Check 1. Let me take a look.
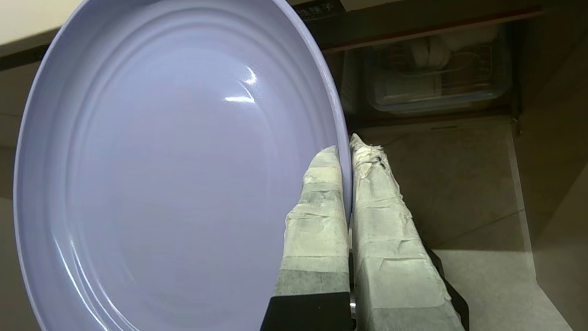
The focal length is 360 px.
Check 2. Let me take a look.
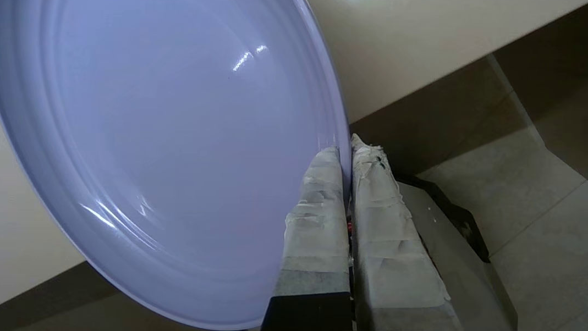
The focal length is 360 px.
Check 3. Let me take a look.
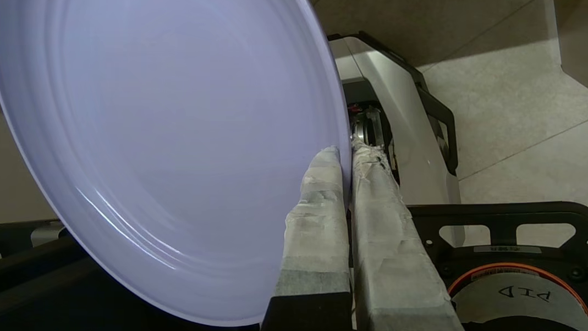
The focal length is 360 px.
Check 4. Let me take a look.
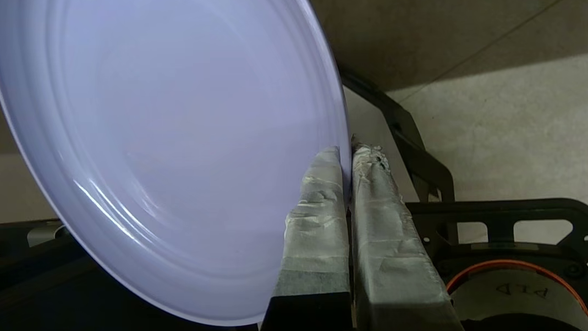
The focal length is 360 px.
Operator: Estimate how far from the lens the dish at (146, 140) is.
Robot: Around 20.3 cm.
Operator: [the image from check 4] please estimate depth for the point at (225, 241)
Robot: Around 20.3 cm.
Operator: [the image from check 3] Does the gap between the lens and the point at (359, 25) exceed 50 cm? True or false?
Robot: True.
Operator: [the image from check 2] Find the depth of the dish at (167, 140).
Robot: Around 18.1 cm.
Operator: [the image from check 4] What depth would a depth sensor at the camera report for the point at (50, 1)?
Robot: Around 18.2 cm.
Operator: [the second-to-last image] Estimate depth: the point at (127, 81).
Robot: Around 18.6 cm.
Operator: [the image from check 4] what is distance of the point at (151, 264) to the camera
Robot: Around 21.5 cm.
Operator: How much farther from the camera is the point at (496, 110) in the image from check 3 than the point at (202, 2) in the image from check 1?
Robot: 76.8 cm.
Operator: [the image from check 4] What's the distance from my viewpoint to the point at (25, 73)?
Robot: Around 19.4 cm.
